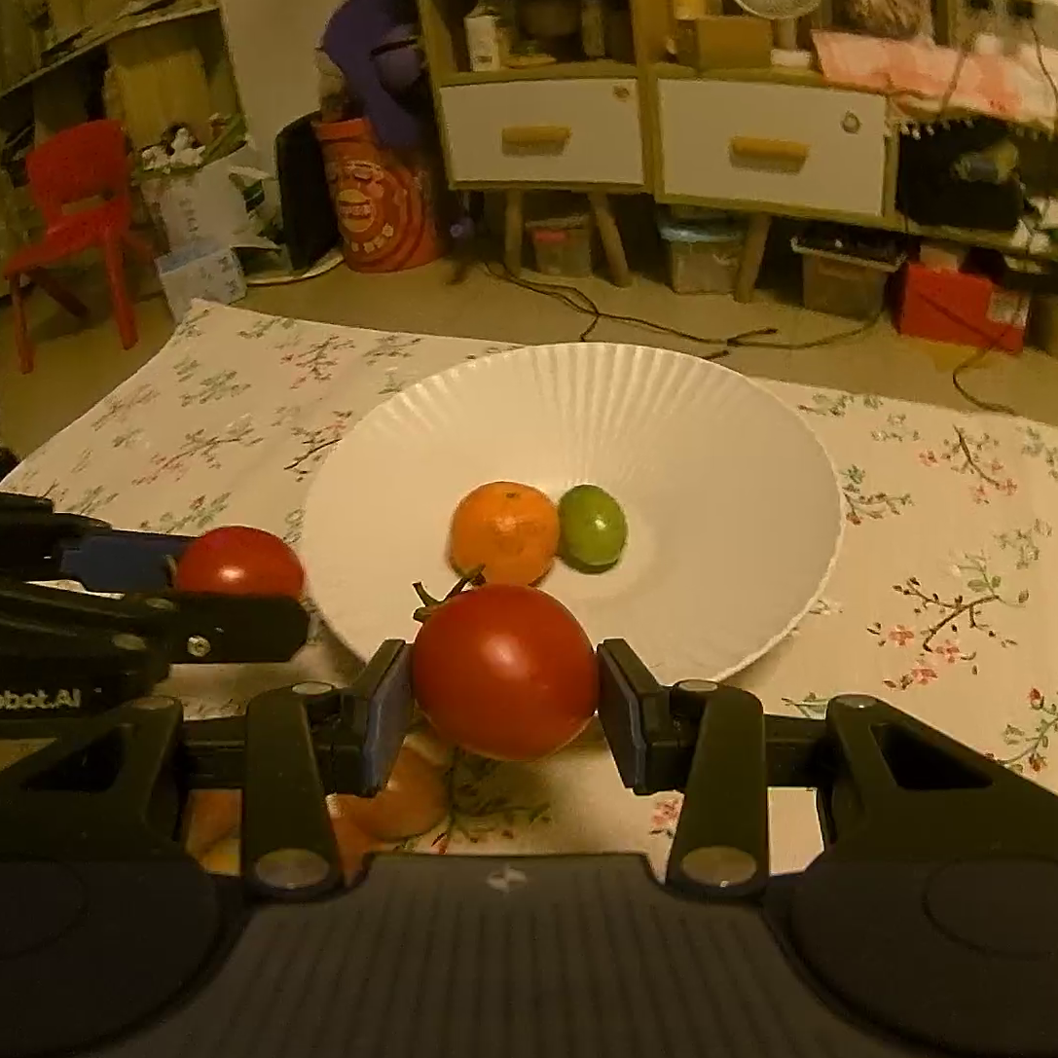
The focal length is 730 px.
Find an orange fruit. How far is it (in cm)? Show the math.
Location: (506, 523)
Endpoints: (450, 528), (558, 536)
Apparent size = √((558 - 450)² + (536 - 528)²) = 108 px
Actual size ≈ 4.1 cm
Depth = focal length × actual size / apparent size = 730 × 4.1 / 108 = 27.7 cm
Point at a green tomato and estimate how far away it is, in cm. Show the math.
Location: (593, 527)
Endpoints: (591, 484), (595, 570)
Apparent size = √((595 - 591)² + (570 - 484)²) = 86 px
Actual size ≈ 3.4 cm
Depth = focal length × actual size / apparent size = 730 × 3.4 / 86 = 28.9 cm
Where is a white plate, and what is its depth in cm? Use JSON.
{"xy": [722, 479], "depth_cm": 29.7}
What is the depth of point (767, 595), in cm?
23.2
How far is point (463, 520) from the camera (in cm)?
27.6
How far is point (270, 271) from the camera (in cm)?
153.4
